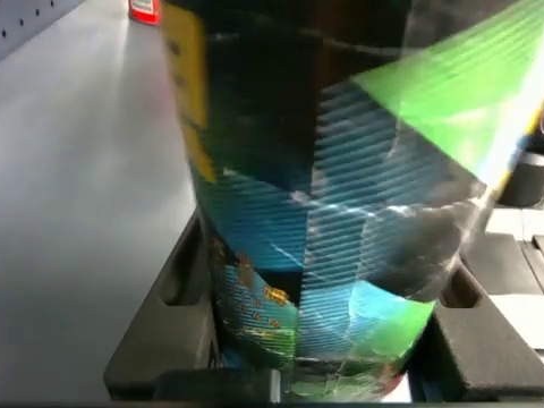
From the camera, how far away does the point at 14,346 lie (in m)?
0.171

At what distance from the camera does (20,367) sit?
16.7 centimetres

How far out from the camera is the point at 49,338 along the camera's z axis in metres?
0.176

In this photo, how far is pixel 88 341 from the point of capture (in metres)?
0.177

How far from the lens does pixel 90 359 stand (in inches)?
6.77

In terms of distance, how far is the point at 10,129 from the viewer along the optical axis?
0.263 m

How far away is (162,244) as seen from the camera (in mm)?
219

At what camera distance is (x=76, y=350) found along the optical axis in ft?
0.570
